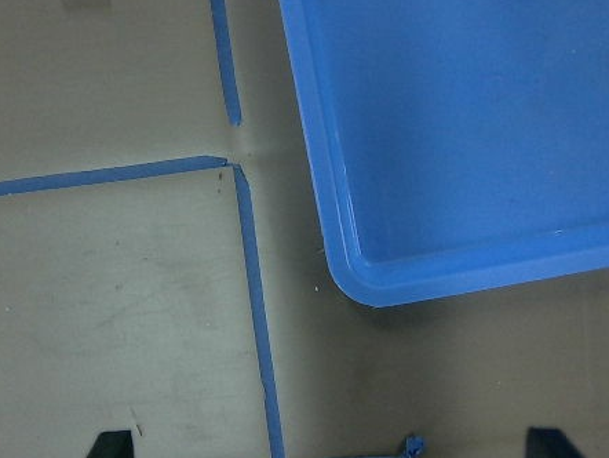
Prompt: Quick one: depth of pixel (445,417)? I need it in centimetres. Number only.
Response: 49.1

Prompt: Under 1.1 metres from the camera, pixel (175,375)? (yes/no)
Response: Yes

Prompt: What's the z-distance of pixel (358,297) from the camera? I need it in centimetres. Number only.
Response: 44.5

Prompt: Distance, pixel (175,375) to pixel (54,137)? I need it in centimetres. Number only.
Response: 19.7

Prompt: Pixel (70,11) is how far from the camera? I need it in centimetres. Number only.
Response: 44.0

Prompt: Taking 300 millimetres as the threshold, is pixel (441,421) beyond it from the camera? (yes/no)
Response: Yes

